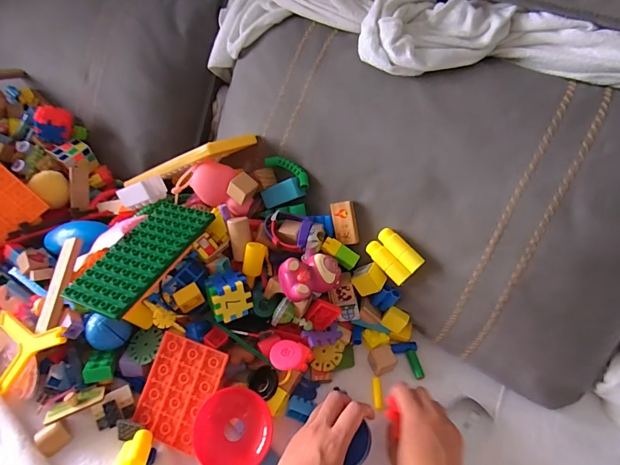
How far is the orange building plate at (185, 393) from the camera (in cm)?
46.8
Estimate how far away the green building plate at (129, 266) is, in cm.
48.8
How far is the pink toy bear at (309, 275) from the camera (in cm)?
46.9
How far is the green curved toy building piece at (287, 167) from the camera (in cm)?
54.7
